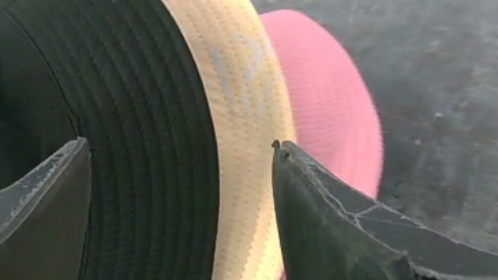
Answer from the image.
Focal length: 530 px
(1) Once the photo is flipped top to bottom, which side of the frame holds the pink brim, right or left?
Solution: Right
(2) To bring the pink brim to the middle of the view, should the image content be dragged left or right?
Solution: Left
